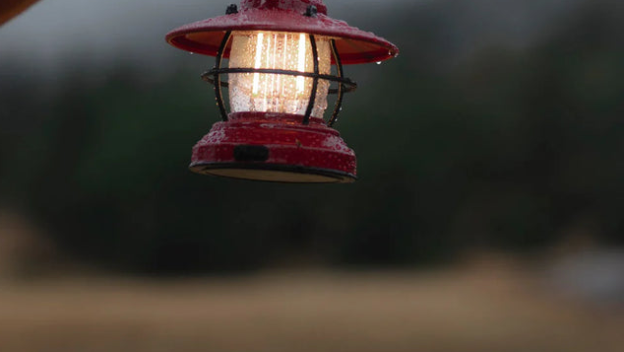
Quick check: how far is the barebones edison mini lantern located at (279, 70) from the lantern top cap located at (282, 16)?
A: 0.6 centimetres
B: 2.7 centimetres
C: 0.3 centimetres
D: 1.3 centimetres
B
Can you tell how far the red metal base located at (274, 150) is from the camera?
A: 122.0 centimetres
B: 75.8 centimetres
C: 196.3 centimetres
B
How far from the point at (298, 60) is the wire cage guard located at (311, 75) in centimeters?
2.5 centimetres
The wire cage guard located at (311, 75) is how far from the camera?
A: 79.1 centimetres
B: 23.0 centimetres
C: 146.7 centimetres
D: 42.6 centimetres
A
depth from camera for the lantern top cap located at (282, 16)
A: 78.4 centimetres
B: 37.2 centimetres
A
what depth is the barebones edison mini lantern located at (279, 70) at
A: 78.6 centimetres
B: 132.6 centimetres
A
